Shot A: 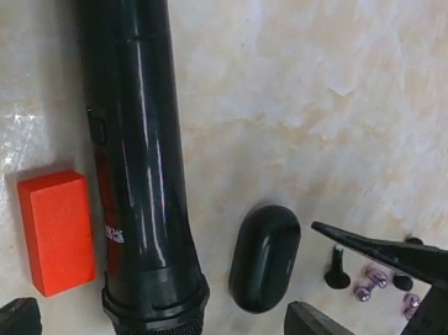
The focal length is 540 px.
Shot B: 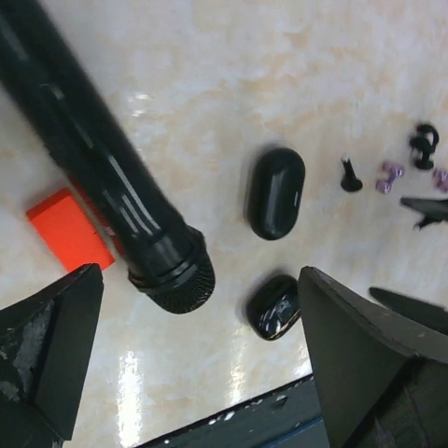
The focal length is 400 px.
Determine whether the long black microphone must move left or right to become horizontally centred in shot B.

Right.

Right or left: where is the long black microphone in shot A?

Left.

